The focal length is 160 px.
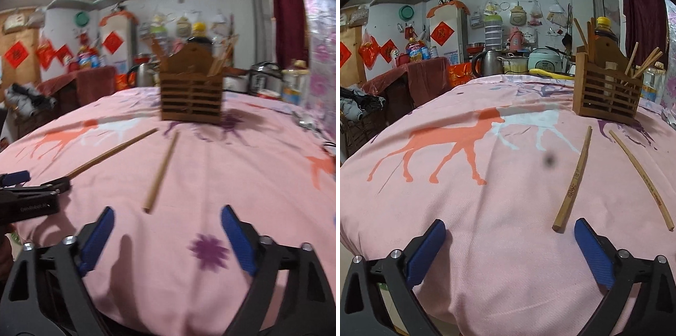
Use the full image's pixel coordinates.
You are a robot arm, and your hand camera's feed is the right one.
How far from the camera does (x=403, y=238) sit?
3.89 inches

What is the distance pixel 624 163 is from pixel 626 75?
0.200 meters

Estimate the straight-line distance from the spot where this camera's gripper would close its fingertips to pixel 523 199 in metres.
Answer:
0.019

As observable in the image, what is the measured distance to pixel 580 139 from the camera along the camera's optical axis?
21.4 cm

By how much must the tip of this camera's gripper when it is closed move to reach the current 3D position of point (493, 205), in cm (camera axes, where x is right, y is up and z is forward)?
(-1.4, 1.0, 0.0)

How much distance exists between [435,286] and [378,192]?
13.0cm

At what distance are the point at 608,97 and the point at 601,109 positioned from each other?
32mm

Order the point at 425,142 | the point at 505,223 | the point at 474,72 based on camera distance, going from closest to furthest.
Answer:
the point at 505,223 → the point at 425,142 → the point at 474,72

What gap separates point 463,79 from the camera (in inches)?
69.63

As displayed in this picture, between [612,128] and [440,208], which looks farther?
[612,128]

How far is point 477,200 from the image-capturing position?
0.133 m

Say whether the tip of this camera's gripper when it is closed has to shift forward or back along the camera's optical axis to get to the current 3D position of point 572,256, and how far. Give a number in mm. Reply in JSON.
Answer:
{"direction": "back", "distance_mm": 39}

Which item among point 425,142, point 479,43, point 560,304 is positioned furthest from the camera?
point 479,43

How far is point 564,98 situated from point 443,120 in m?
0.312

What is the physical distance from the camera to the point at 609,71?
21.7 cm

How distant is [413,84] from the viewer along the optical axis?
1.243 meters

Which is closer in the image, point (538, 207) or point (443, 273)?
point (443, 273)

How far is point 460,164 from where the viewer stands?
173 mm

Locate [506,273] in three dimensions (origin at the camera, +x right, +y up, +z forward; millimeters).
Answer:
(-1, -66, 84)

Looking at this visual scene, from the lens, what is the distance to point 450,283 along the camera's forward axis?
3.00 inches

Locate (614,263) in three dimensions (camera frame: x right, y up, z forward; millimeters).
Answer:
(52, -46, 54)

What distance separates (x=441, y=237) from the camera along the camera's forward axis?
0.321 feet

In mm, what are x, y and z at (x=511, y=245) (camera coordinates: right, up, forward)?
(2, -53, 100)

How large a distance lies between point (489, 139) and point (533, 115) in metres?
0.116

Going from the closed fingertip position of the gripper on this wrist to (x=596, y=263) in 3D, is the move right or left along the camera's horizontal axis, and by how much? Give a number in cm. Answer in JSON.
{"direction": "right", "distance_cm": 4.9}

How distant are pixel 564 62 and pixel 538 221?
41.96 inches

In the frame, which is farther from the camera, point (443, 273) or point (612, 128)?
point (612, 128)
